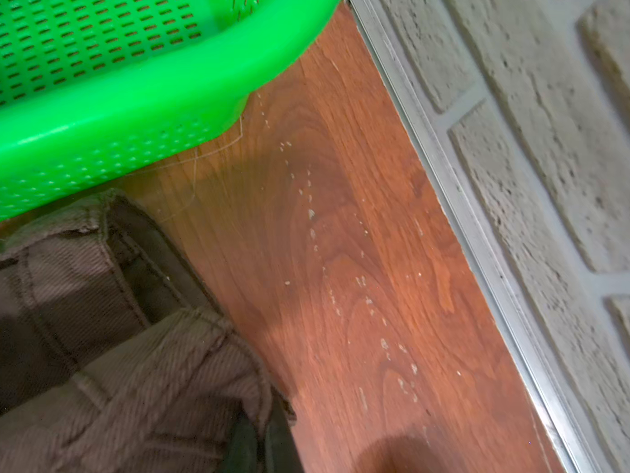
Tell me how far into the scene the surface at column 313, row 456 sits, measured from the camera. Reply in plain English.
Seen from the camera, the surface at column 313, row 456 lies at a depth of 151 mm.
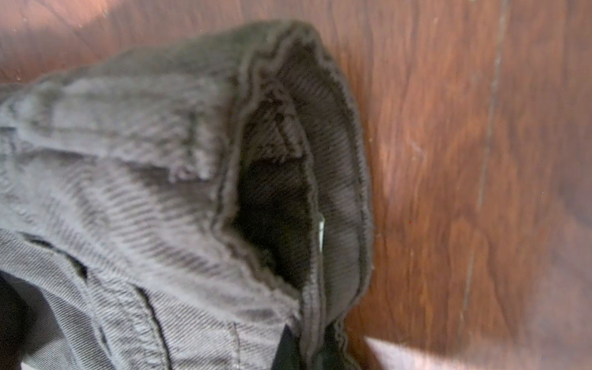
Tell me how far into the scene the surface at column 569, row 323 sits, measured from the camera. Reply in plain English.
Seen from the camera, the surface at column 569, row 323 lies at a depth of 60 mm.
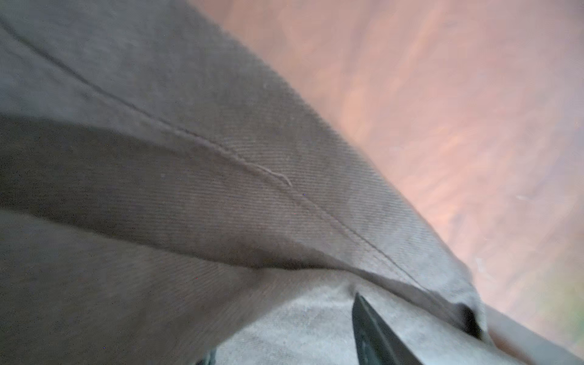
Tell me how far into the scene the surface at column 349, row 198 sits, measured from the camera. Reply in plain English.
Seen from the camera, the surface at column 349, row 198 lies at a depth of 98 mm.
